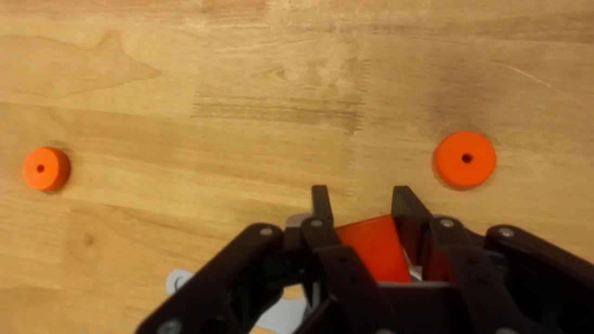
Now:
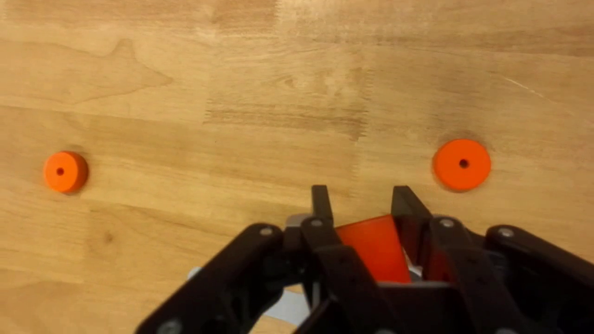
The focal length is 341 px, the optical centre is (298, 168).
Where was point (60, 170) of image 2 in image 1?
[40, 168]
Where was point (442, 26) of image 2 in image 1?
[442, 14]
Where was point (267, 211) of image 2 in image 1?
[256, 210]
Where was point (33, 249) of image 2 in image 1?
[11, 251]
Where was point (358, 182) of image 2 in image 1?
[353, 178]
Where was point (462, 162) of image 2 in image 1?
[465, 157]
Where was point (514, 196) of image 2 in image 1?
[522, 194]
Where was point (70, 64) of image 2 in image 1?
[55, 58]
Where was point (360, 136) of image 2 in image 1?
[355, 130]
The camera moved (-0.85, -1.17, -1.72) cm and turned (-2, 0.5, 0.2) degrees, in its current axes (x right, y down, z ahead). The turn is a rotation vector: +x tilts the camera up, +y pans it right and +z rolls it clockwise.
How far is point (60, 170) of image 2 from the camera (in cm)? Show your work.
In image 1: (40, 168)
Lens distortion: small
With the camera's turn undone = (40, 168) rotated by (2, -0.5, -0.2) degrees = (35, 157)
Parallax in x = 35 - 60 = -25 px
Pixels from centre = 35 - 298 = -263 px
Depth = (focal length * move right - pixels from centre * move ahead) / parallax = (341 * (-0.85) - (-263) * (-1.72)) / (-25) = (-289.85 - 452.36) / (-25) = -742.21 / (-25) = 29.7 cm
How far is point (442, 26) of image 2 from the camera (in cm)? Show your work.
In image 1: (442, 14)
Lens distortion: small
With the camera's turn undone = (442, 14) rotated by (2, -0.5, -0.2) degrees = (440, 0)
Parallax in y = 0 - 26 = -26 px
Pixels from centre = 0 - 168 = -168 px
Depth = (focal length * move down - pixels from centre * move ahead) / parallax = (341 * (-1.17) - (-168) * (-1.72)) / (-26) = (-398.97 - 288.96) / (-26) = -687.93 / (-26) = 26.5 cm
